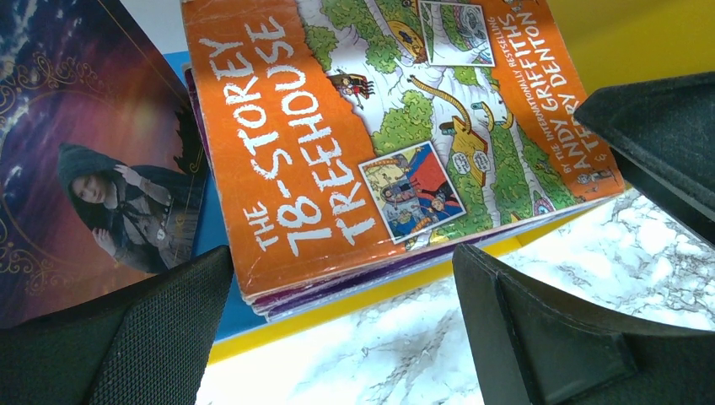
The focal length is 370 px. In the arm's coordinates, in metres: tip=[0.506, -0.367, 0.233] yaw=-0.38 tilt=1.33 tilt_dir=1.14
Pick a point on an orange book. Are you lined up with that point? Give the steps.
Orange book: pixel (400, 143)
Going straight down, the gripper lands at: (343, 252)
Gap right in the image: about 0.025 m
Gap up in the image: about 0.051 m
Image right, in the arm's axes = (cos(yaw), sin(yaw)) = (cos(-0.38), sin(-0.38)) = (0.929, -0.371)
Image up, in the arm's axes = (-sin(yaw), cos(yaw)) = (0.371, 0.929)
Move = gap right * image right + gap up * image up = 0.025 * (0.929, -0.371) + 0.051 * (0.371, 0.929) = (0.042, 0.038) m
Goal = tip + move = (0.506, -0.367) + (0.042, 0.038) = (0.548, -0.329) m
Distance to move = sqrt(0.042^2 + 0.038^2) = 0.057 m
Lined up (within 0.02 m)? 0.057 >= 0.02, so no
